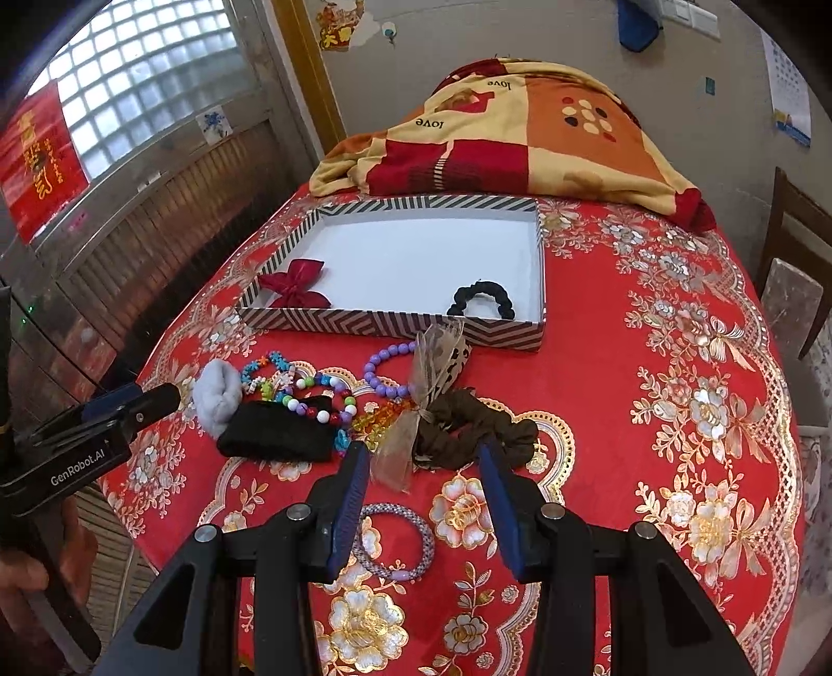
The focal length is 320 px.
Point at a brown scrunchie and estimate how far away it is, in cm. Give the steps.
Pixel: (455, 409)
Opposite edges: (418, 426), (537, 435)
Size in the image = √((537 − 418)² + (435 − 426)²) = 119 px
True size ≈ 8.0 cm
Distance = focal length × true size / size in the image = 320 × 8.0 / 119 = 21.5 cm
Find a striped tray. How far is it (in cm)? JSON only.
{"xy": [509, 334], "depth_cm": 25.1}
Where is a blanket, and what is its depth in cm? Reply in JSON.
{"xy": [504, 125], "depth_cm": 42.7}
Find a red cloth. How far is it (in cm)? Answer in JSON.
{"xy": [648, 303], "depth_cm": 27.0}
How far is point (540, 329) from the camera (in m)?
0.237
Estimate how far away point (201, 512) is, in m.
0.225
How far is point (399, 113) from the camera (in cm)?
68.5
